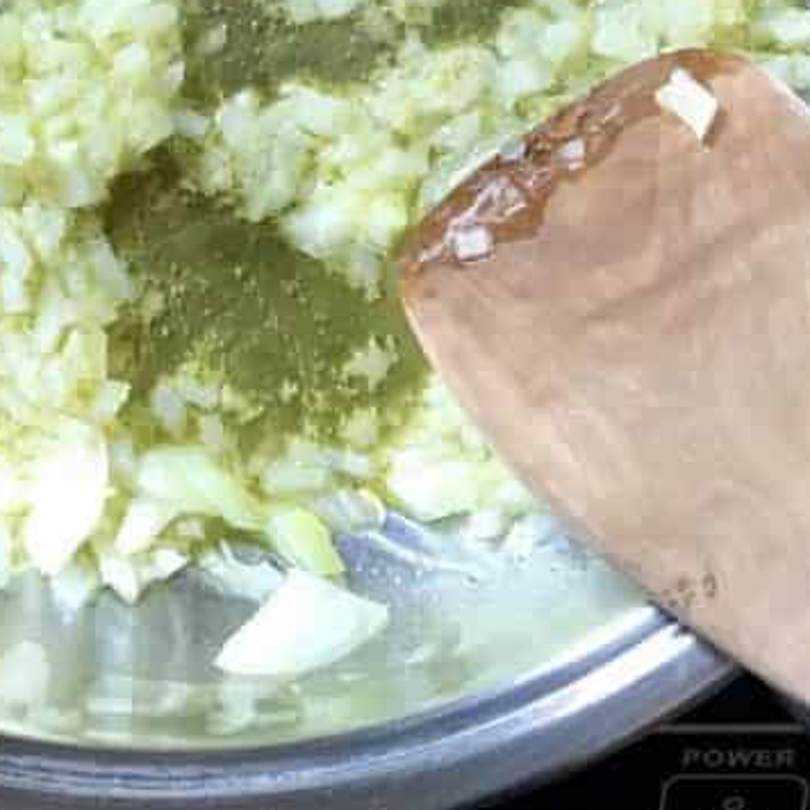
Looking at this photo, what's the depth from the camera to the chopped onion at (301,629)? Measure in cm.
Around 61.3 centimeters.

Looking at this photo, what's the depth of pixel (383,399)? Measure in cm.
Around 64.2 centimeters.

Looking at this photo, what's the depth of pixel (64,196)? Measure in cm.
Around 63.0 centimeters.

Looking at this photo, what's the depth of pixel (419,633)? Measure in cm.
Around 61.0 centimeters.

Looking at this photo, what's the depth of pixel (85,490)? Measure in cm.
Around 62.2 centimeters.

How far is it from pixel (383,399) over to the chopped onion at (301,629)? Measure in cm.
Straight line: 4.9 centimeters.

